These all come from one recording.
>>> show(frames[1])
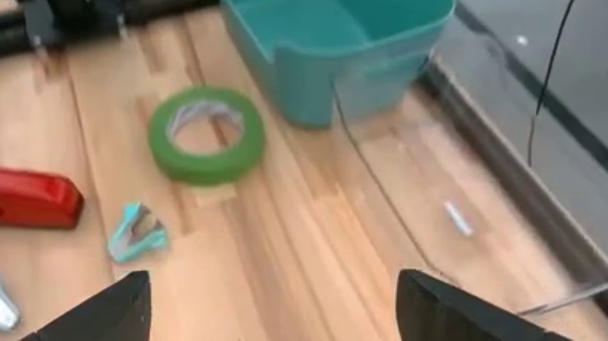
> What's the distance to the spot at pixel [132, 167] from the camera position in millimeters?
495
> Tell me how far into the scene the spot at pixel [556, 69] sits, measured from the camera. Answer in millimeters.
1949
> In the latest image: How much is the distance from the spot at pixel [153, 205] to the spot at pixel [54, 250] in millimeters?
103
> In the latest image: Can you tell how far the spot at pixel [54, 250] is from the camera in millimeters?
428
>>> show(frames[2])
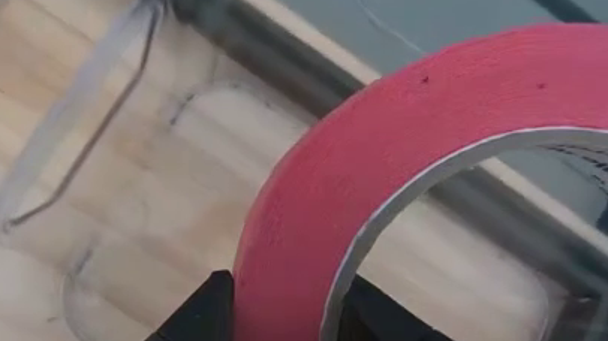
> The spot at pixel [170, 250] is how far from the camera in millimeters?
218
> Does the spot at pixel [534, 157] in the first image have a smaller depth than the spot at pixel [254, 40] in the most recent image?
No
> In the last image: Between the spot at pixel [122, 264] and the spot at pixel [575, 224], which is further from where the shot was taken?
spot at pixel [575, 224]
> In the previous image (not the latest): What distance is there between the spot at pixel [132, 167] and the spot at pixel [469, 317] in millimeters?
463
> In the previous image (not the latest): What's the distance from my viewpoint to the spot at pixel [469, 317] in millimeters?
82
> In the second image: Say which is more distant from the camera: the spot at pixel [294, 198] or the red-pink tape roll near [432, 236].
red-pink tape roll near [432, 236]
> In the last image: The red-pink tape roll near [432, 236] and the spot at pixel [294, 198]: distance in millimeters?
191
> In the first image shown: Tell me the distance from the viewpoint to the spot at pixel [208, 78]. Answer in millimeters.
582
